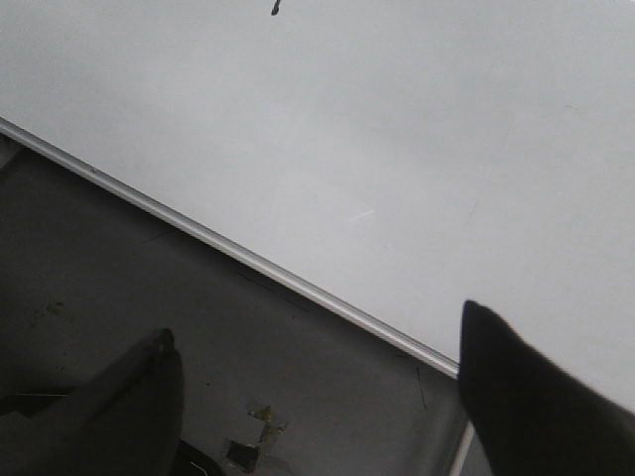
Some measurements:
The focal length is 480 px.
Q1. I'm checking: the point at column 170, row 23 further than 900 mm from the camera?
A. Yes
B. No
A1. B

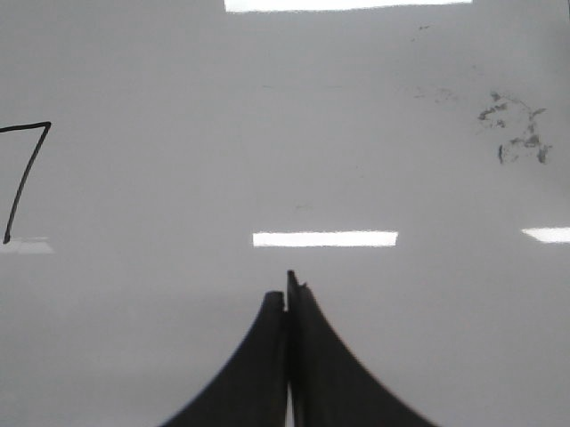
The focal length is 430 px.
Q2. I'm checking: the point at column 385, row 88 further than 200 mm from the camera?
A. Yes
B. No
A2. A

